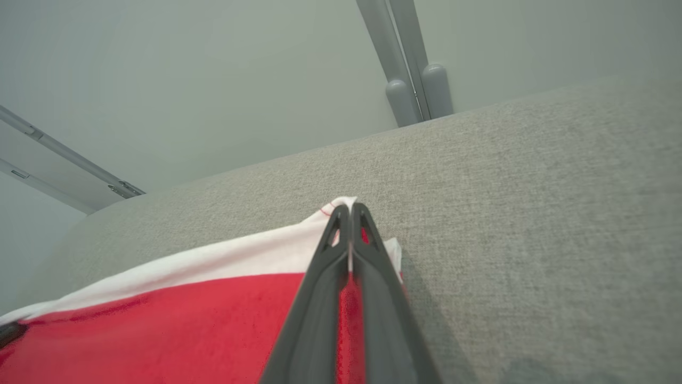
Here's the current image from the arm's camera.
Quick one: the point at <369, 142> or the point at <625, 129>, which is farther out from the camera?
The point at <369, 142> is more distant.
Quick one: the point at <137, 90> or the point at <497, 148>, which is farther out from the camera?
The point at <137, 90> is more distant.
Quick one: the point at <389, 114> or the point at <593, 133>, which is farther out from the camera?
The point at <389, 114> is more distant.
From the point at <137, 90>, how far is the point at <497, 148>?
About 68.2 centimeters apart.
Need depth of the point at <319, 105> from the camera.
It's roughly 50.6 centimeters from the lens.
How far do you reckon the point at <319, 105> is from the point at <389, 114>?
13.3 centimeters
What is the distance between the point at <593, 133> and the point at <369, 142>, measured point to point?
Straight line: 13.3 centimeters.
